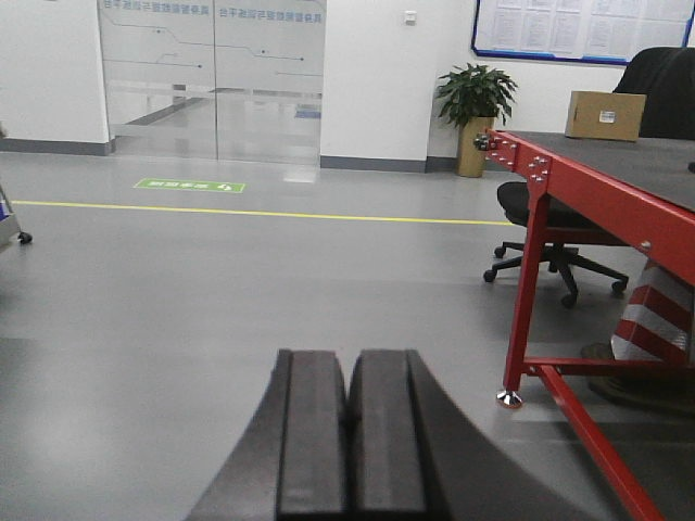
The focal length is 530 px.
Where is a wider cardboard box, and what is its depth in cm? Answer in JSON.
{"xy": [599, 114], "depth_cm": 173.4}
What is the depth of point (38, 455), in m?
1.325
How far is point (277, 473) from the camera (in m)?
0.079
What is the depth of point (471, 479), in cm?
7.3
